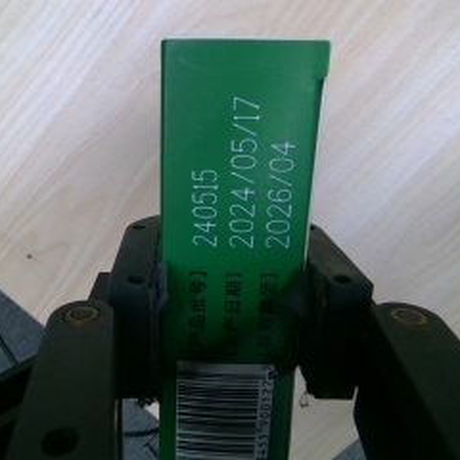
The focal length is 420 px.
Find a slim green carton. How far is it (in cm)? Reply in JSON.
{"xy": [242, 85], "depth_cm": 7.7}
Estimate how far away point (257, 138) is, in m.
0.079
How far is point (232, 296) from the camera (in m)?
0.087
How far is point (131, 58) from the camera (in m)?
0.243
